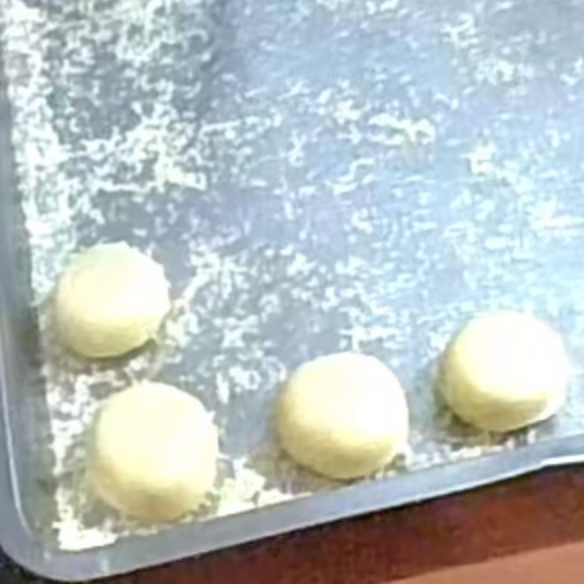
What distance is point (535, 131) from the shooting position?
62.2cm

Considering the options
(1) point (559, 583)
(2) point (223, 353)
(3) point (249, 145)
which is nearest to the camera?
(1) point (559, 583)

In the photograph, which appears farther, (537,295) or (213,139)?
(213,139)

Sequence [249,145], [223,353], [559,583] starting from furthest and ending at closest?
[249,145], [223,353], [559,583]

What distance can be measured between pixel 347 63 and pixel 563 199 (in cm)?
14.1

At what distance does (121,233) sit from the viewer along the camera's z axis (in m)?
0.586

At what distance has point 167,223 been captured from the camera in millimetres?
589

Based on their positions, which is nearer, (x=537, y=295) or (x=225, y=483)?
(x=225, y=483)

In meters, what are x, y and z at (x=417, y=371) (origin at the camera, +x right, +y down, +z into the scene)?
(0.055, 0.035, 0.538)

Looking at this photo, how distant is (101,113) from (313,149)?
11.6 cm

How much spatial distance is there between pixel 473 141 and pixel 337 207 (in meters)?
0.083

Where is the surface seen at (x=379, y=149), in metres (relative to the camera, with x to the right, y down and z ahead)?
(0.044, -0.073, 0.617)

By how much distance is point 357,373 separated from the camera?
51.7 centimetres

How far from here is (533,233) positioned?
583 mm

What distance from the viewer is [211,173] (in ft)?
1.992

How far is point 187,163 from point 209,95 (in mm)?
50

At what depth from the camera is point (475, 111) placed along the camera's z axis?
24.89 inches

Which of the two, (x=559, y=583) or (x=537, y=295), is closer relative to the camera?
(x=559, y=583)

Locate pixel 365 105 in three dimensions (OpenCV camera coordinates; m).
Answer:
(0.038, -0.098, 0.635)

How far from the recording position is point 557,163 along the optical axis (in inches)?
23.97

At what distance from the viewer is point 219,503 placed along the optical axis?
1.634 ft

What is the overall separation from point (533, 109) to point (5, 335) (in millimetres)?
298

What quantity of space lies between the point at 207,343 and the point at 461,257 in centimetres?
12.8
